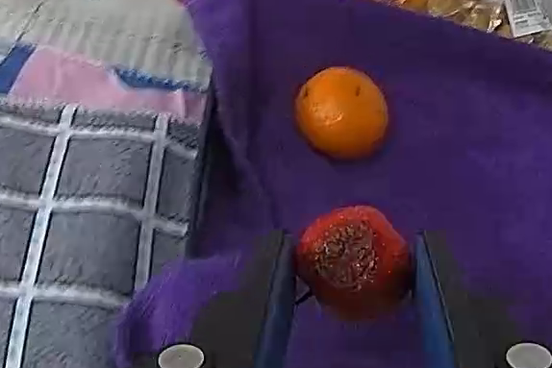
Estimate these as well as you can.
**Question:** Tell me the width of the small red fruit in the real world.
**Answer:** Approximately 2.4 centimeters

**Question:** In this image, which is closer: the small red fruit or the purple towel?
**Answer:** The small red fruit

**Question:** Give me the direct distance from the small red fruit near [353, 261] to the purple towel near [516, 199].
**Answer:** Approximately 19.7 centimeters

